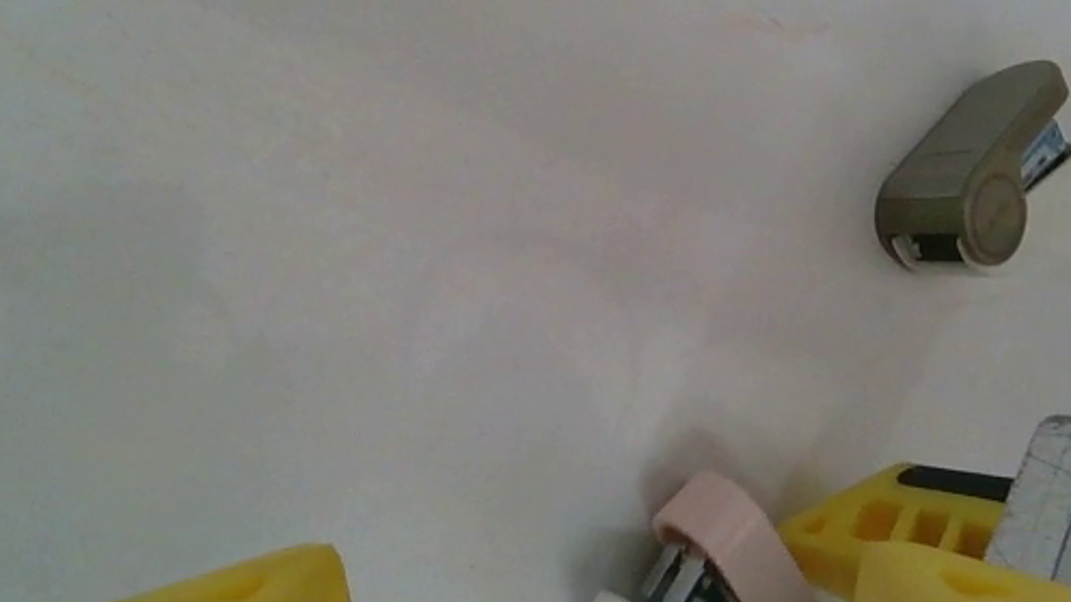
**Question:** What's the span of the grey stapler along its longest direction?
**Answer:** I'd guess 2.5 in.

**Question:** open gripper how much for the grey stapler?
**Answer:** About 1.3 in, judging by the image.

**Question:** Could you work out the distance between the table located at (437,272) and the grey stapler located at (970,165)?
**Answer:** About 5.2 in.

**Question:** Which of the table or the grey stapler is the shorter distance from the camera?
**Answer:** The table is closest.

